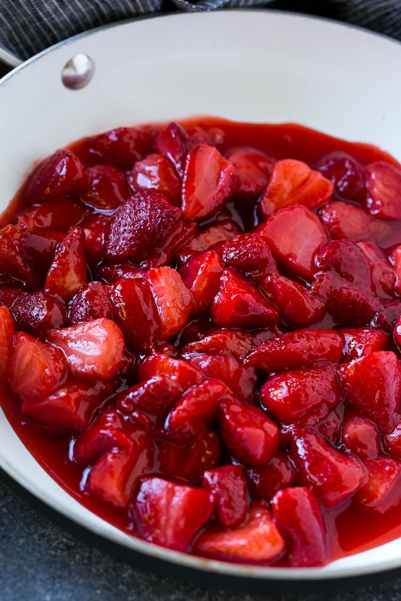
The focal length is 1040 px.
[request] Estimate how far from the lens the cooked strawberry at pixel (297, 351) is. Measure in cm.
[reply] 36.6
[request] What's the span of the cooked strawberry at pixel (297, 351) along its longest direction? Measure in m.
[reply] 0.034
